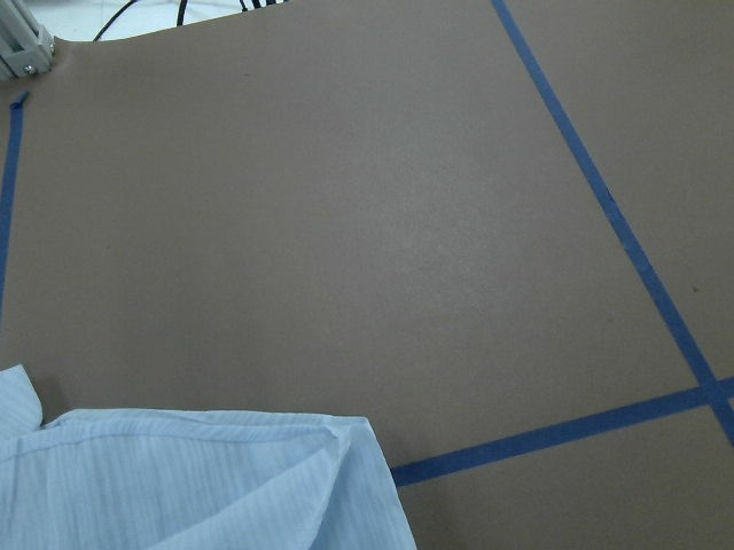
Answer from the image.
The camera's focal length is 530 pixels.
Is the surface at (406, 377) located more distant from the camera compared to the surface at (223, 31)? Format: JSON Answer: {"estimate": false}
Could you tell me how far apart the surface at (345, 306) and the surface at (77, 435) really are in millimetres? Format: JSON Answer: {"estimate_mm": 165}
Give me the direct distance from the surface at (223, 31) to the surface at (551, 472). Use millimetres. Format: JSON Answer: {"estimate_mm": 416}
